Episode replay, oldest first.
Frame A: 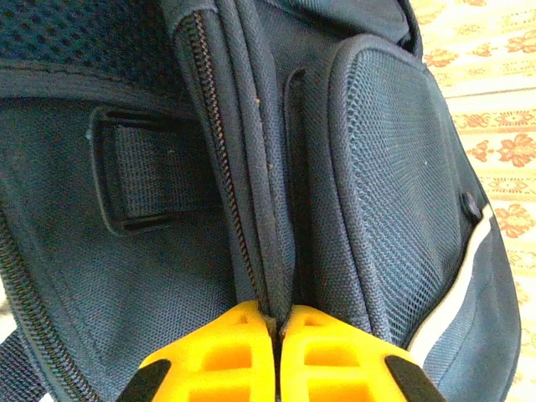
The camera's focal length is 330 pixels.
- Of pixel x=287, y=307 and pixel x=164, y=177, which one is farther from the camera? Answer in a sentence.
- Seen from the camera, of pixel x=164, y=177 and pixel x=287, y=307 the further one is pixel x=164, y=177.
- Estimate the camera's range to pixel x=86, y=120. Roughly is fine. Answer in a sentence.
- The camera sees pixel x=86, y=120 at a depth of 10 cm.
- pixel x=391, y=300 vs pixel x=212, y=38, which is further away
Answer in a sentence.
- Of pixel x=391, y=300 and pixel x=212, y=38, the more remote from the camera is pixel x=391, y=300.
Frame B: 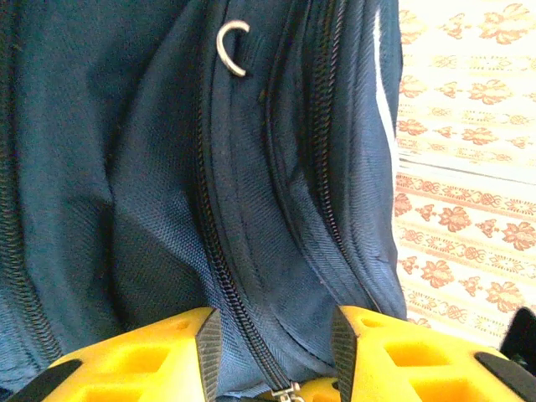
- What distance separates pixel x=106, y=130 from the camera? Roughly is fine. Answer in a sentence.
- The distance from the camera to pixel x=106, y=130 comes out to 10 cm.
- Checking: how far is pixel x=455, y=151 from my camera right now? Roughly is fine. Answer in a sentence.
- The camera depth at pixel x=455, y=151 is 76 cm.
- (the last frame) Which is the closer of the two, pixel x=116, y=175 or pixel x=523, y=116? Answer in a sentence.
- Weighing pixel x=116, y=175 against pixel x=523, y=116 for camera distance, the nearer is pixel x=116, y=175.
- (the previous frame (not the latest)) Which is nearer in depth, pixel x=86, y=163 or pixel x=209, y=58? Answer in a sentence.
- Between pixel x=86, y=163 and pixel x=209, y=58, the lens is nearest to pixel x=209, y=58.
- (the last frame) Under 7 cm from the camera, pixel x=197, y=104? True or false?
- False.
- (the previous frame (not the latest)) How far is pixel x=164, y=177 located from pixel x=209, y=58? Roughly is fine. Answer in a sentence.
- A straight line from pixel x=164, y=177 to pixel x=209, y=58 would be 5 cm long.
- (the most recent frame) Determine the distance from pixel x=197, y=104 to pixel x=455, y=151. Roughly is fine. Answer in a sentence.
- The 3D distance between pixel x=197, y=104 and pixel x=455, y=151 comes to 81 cm.
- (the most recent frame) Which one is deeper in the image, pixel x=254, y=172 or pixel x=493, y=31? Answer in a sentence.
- In terms of distance to the camera, between pixel x=493, y=31 and pixel x=254, y=172 the larger belongs to pixel x=493, y=31.
